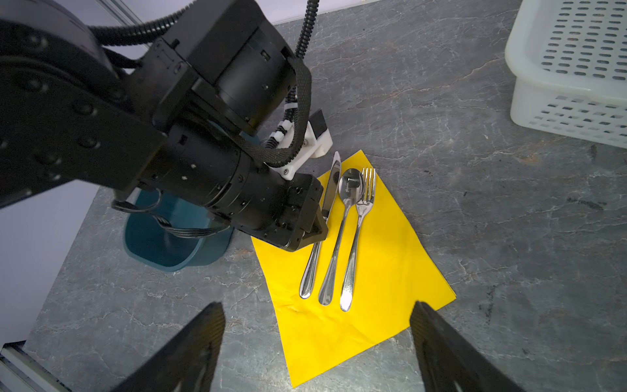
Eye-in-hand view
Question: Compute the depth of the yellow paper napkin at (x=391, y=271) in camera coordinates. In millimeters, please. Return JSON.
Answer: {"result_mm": 254}

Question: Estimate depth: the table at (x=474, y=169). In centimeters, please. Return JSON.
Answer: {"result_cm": 26.3}

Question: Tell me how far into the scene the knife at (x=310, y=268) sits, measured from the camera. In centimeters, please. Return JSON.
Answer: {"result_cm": 28.5}

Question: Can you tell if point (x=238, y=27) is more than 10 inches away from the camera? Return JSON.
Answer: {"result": false}

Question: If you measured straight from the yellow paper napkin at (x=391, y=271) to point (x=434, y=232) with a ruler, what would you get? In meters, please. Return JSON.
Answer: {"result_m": 0.065}

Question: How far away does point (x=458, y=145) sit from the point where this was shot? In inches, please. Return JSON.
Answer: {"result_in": 11.0}

